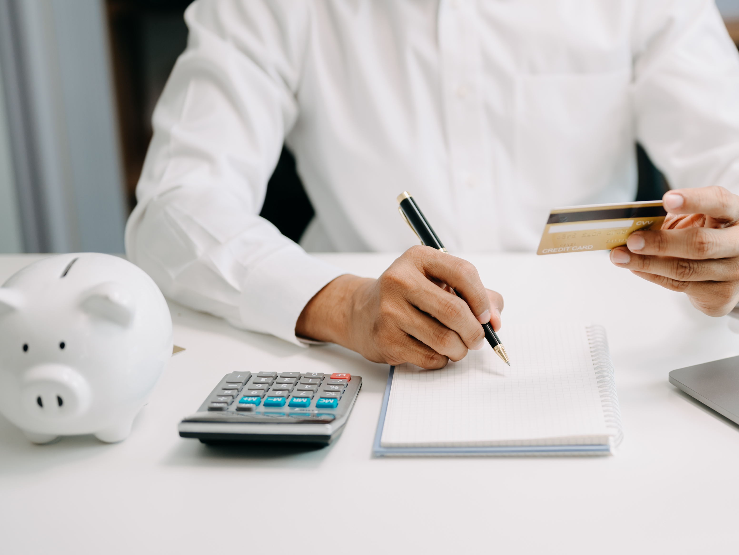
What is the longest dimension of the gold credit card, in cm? 8.0 cm
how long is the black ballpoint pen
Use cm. 14.6 cm
